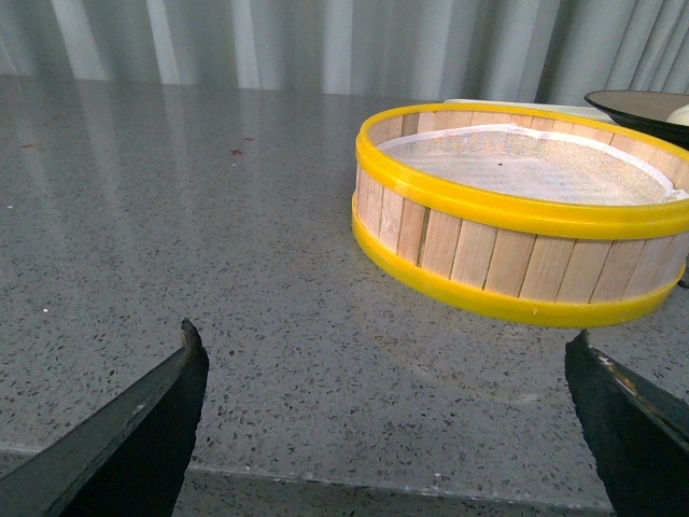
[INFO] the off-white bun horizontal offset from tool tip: Right: 296 mm
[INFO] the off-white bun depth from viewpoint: 385 mm
